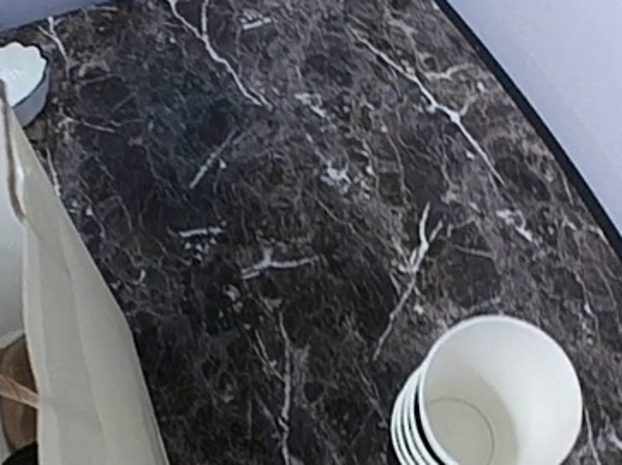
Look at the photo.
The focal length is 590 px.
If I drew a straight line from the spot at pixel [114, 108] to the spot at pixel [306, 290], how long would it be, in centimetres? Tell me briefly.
Straight-line distance, the spot at pixel [114, 108] to the spot at pixel [306, 290]: 30.9 centimetres.
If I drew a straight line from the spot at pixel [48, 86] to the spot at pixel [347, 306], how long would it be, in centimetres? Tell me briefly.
Straight-line distance, the spot at pixel [48, 86] to the spot at pixel [347, 306]: 44.3 centimetres.
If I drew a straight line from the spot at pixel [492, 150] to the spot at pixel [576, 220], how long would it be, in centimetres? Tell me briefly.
Straight-line distance, the spot at pixel [492, 150] to the spot at pixel [576, 220]: 11.7 centimetres.
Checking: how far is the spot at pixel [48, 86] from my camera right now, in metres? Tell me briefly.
Relative to the camera, the spot at pixel [48, 86] sits at a depth of 0.642 metres.
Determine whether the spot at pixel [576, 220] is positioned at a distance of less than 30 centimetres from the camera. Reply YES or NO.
NO
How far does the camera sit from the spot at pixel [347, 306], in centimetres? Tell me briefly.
Looking through the camera, the spot at pixel [347, 306] is about 49.7 centimetres away.
